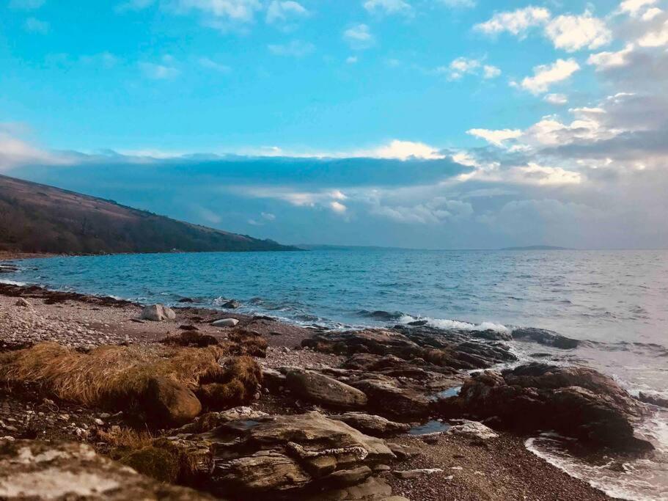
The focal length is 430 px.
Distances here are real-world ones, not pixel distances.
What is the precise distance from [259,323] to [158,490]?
1247 inches

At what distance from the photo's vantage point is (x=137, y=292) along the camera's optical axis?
55938 mm

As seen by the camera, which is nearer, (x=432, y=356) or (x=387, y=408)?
(x=387, y=408)

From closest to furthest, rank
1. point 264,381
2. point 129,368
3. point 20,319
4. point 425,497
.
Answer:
point 425,497, point 129,368, point 264,381, point 20,319

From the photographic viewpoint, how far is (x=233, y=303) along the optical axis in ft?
148

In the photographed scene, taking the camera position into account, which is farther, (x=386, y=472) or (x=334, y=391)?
(x=334, y=391)

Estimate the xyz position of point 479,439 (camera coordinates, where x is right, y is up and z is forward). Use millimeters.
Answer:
(3987, -5195, 11914)

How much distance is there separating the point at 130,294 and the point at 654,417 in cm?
5253

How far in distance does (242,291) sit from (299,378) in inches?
1837

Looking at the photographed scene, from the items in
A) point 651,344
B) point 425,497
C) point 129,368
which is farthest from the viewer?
point 651,344

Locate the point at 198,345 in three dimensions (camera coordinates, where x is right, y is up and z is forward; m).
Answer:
(-6.86, -4.78, 21.94)

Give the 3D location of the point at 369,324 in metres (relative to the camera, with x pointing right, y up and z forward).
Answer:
(2.99, -6.16, 36.09)

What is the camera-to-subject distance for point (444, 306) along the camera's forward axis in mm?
46594

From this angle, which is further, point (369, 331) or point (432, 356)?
point (369, 331)

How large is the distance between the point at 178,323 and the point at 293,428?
25.5 meters

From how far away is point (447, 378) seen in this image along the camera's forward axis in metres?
18.4

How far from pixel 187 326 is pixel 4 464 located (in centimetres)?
2893

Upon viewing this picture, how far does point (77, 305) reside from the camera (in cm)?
3866

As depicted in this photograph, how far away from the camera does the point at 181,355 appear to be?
14.8m

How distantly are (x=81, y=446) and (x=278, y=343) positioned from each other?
23.8m

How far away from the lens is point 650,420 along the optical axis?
14.8 meters

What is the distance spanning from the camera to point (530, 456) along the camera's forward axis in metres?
11.3

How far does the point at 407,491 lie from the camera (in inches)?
335
